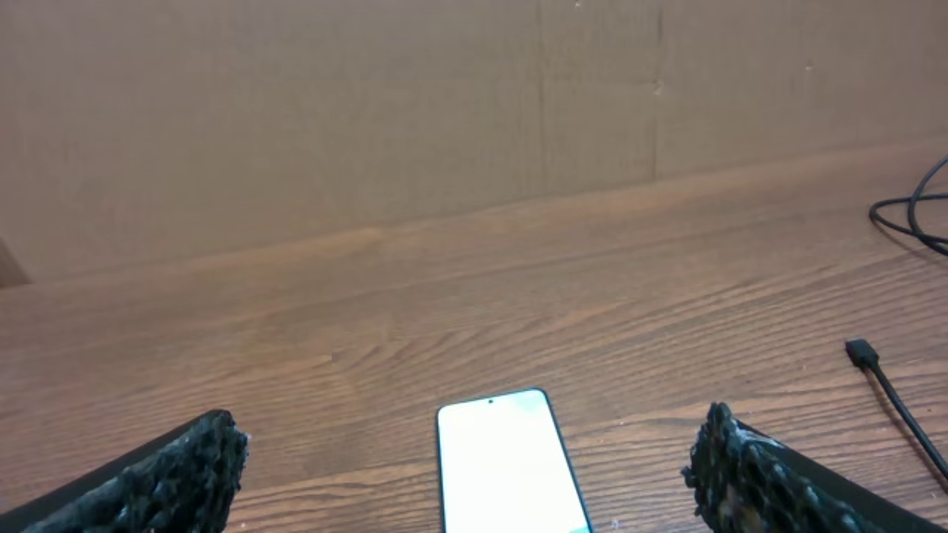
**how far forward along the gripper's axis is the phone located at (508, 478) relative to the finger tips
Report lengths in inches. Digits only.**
4.7

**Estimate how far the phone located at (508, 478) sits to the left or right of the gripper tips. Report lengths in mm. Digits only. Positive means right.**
19

